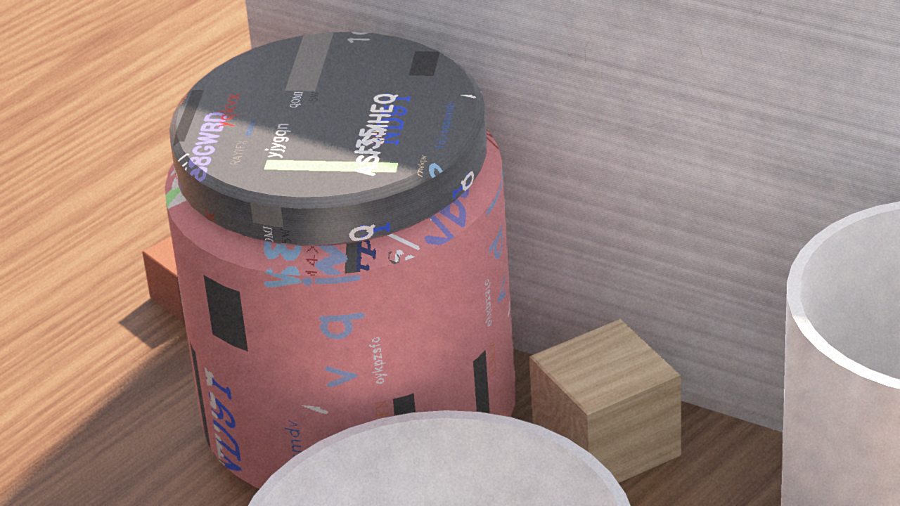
Operator: Check whether the jar measures more than 100 millimetres from side to side.
Robot: nope
Operator: Find the real distance, not the image one, between the jar @ x=337, y=244 and the cube @ x=609, y=398. I need it in millimetres.
Robot: ~89 millimetres
